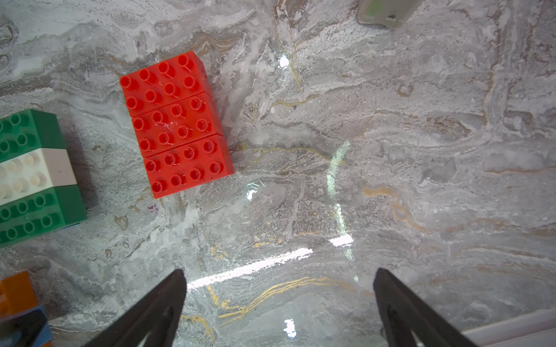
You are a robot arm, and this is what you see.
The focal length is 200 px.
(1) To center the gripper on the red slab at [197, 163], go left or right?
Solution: Left, that's it.
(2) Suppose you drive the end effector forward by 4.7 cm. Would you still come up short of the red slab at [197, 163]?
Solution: Yes.
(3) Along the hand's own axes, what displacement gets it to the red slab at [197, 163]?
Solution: Shift 6.5 cm to the left, 2.3 cm up and 7.8 cm forward.
